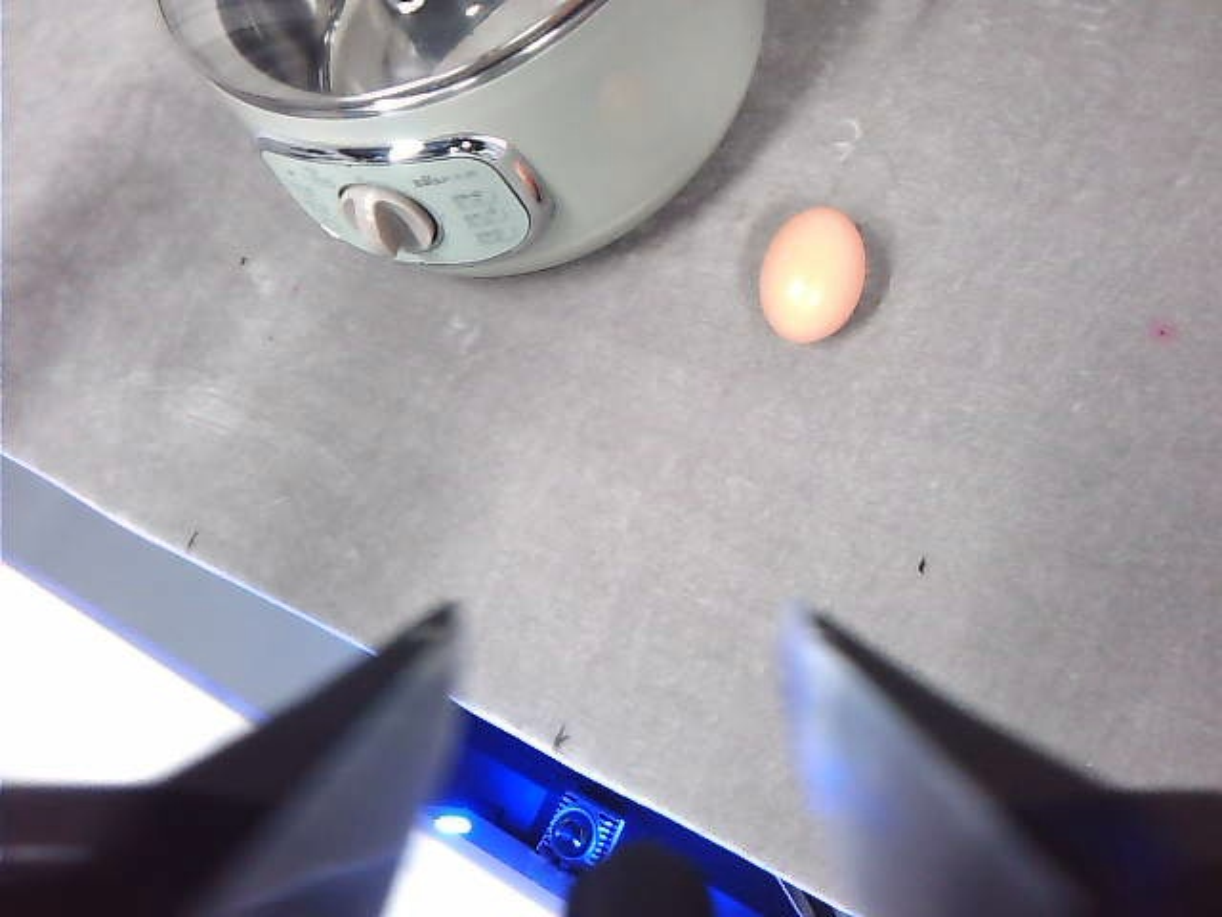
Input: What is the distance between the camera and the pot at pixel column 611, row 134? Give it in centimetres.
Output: 34.1 cm
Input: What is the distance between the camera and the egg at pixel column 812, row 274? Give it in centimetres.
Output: 35.0 cm
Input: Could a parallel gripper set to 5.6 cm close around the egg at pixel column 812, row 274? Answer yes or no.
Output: yes
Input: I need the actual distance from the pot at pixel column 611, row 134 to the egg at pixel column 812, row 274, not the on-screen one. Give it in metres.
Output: 0.098 m
